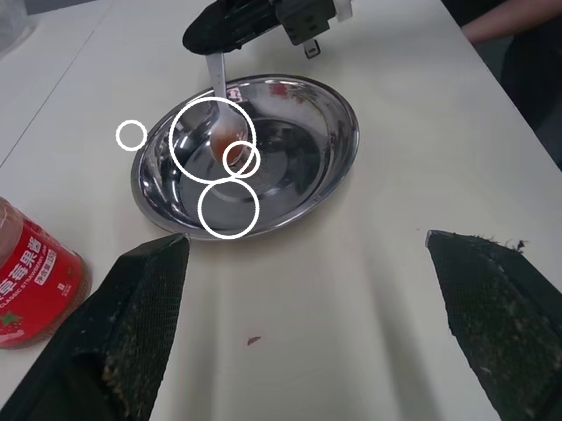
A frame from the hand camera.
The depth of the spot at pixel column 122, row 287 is 0.066m.
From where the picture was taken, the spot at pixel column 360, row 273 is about 0.169m away.
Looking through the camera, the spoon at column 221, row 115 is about 0.225m away.
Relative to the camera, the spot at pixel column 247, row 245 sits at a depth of 0.192m.
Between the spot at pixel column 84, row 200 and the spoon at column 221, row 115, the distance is 0.115m.
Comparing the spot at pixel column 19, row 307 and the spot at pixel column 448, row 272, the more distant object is the spot at pixel column 19, row 307.
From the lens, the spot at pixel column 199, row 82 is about 0.303m away.
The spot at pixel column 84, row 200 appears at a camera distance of 0.241m.
